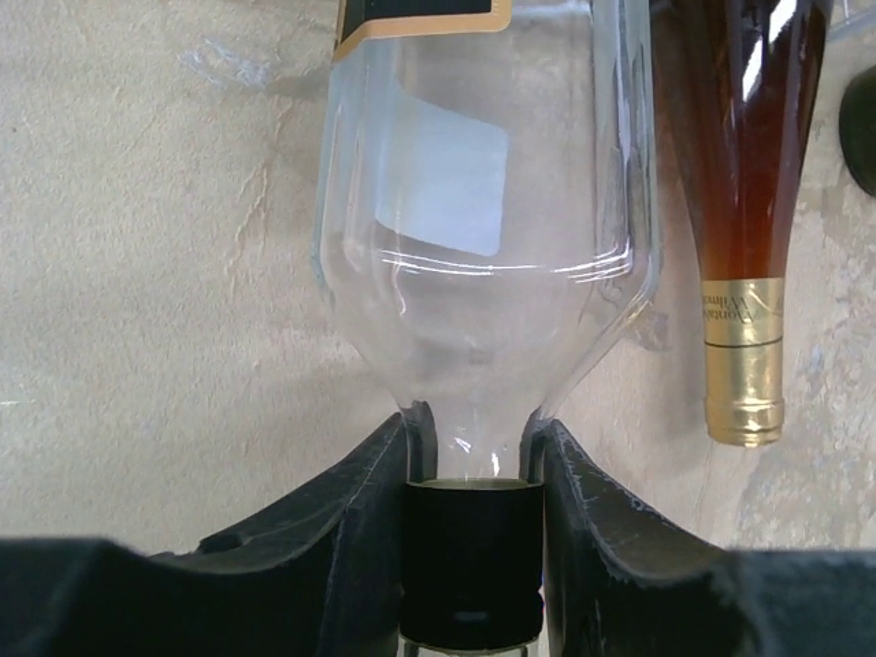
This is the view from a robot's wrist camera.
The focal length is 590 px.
Bucketing x into two bins where bin 0 is the right half, which does the gold foil cap at (741, 301) fall in, column 1 or column 0?
column 0
In a 1x2 grid whose cells are indexed by increasing x, which cell contains the gold foil cap at (741, 301), column 0 or column 1?
column 1
